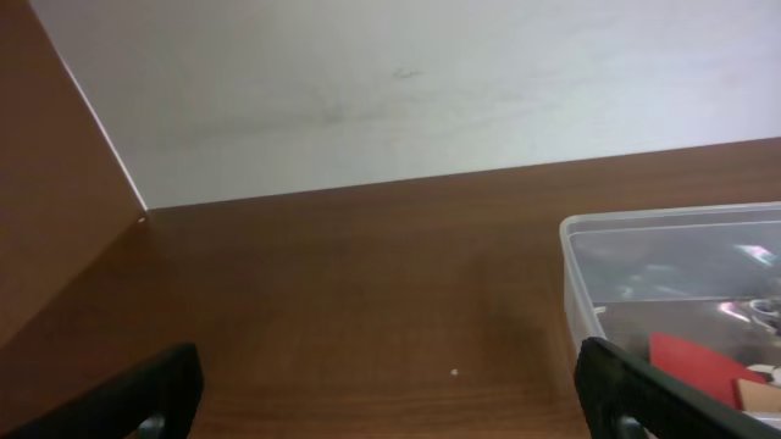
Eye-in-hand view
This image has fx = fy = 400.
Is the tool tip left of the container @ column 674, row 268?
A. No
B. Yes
B
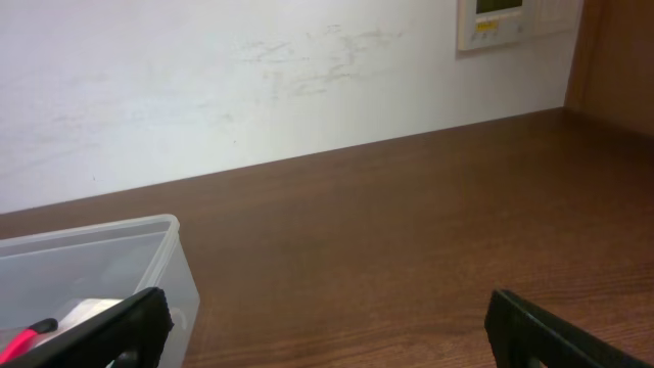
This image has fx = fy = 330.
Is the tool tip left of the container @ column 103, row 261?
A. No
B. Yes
A
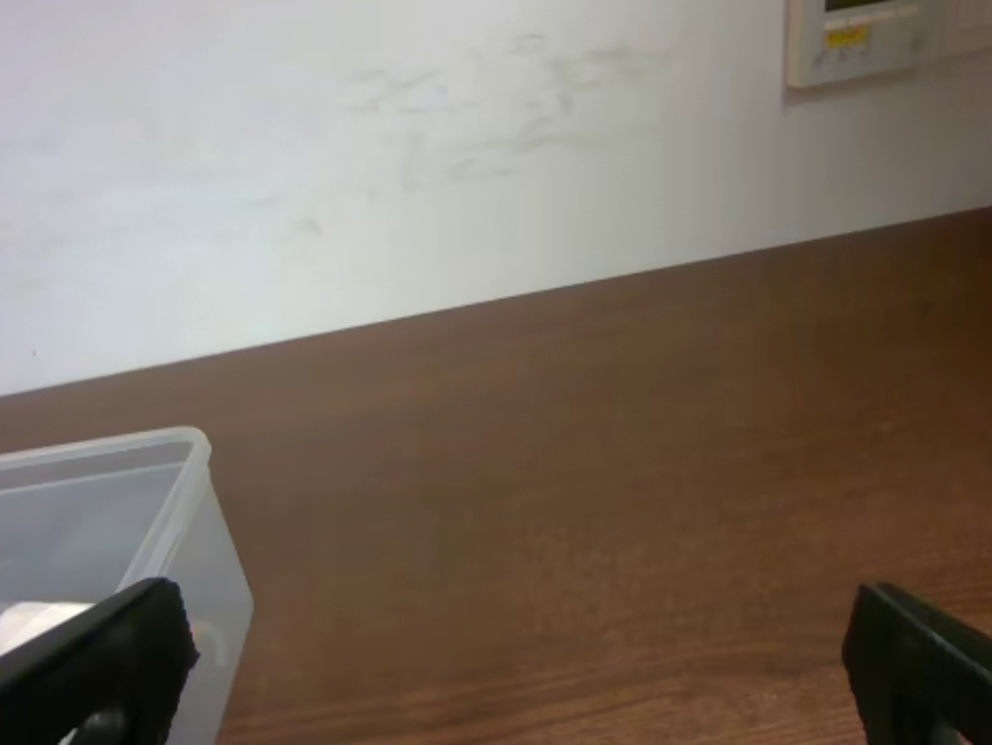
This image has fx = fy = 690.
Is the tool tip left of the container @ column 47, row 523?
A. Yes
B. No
B
